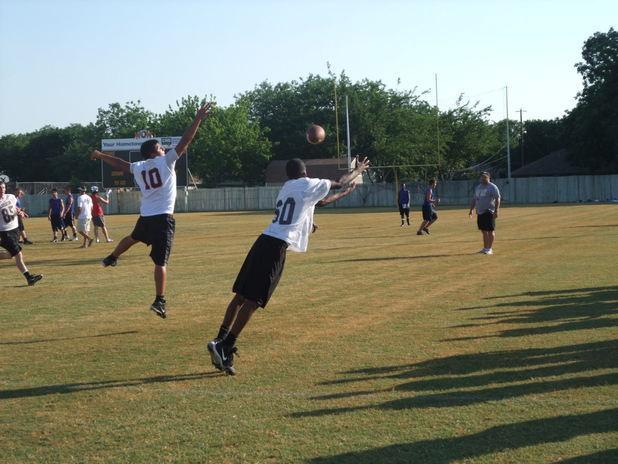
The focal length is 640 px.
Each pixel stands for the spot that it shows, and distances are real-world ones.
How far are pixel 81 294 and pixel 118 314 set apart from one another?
7.49 feet

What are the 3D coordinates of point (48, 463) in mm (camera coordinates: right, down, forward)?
(-1648, 1459, 4020)

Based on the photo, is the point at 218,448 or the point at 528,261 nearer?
the point at 218,448

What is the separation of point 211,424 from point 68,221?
22.3 metres

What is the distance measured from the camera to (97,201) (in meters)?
21.7

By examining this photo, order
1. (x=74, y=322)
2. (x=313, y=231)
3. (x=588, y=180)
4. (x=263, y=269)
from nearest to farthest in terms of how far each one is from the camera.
(x=263, y=269) → (x=74, y=322) → (x=313, y=231) → (x=588, y=180)

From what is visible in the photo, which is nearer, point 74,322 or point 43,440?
point 43,440

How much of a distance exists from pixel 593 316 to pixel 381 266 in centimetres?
644

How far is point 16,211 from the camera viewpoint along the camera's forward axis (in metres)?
12.2

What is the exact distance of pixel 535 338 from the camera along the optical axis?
708cm

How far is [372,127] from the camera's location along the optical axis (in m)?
77.3

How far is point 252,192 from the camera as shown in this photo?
6662 cm

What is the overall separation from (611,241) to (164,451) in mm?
17662

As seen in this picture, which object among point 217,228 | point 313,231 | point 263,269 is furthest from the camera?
point 217,228

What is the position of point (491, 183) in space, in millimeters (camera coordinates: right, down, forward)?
(4712, -1243, 16422)

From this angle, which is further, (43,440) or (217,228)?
(217,228)

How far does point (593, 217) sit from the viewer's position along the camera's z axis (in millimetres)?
32219

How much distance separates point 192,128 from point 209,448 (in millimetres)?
4209

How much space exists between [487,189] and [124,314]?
10611mm

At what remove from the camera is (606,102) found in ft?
203

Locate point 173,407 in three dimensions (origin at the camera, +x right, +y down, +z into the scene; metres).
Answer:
(-1.07, 1.38, 5.02)

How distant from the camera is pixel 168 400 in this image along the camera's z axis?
5180mm

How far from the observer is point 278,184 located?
79.9 metres
